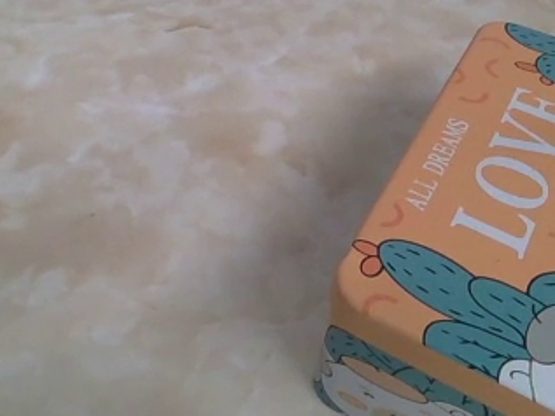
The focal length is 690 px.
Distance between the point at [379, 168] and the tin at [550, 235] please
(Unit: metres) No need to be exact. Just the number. 0.12
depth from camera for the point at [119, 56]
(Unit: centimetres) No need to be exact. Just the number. 39
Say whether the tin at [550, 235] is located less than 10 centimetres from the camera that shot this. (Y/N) N.
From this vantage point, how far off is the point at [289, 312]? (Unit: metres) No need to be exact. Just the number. 0.29
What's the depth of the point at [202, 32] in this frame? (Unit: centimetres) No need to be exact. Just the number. 41
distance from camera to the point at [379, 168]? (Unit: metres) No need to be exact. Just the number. 0.35
